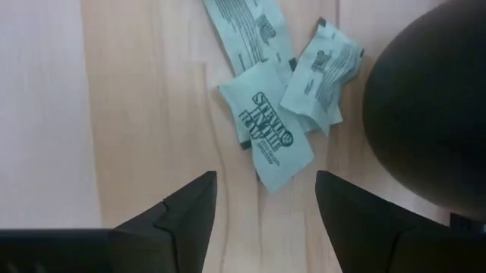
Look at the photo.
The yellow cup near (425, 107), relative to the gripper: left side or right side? right
